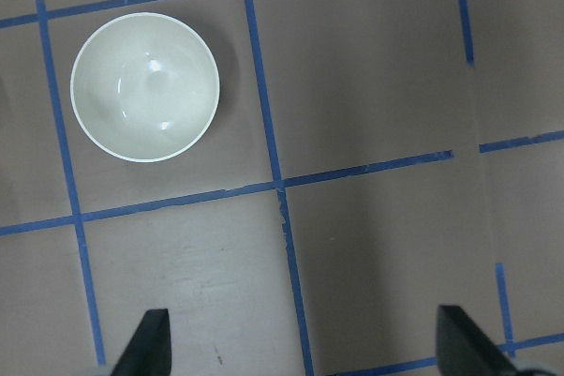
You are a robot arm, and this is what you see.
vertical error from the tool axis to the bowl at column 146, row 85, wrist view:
104 millimetres up.
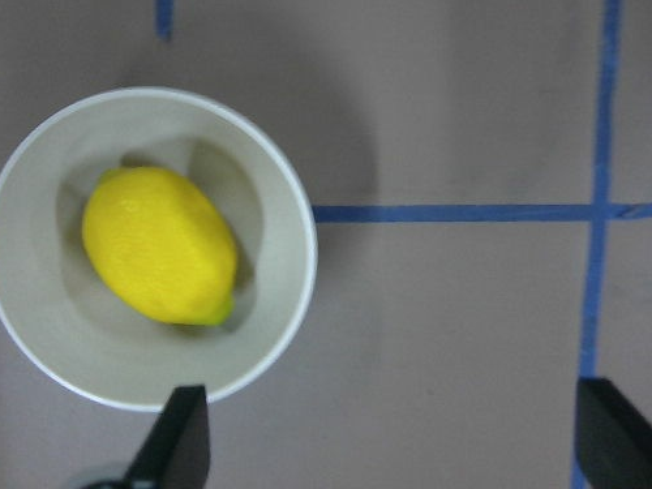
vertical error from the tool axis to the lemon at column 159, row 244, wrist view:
11 millimetres up.
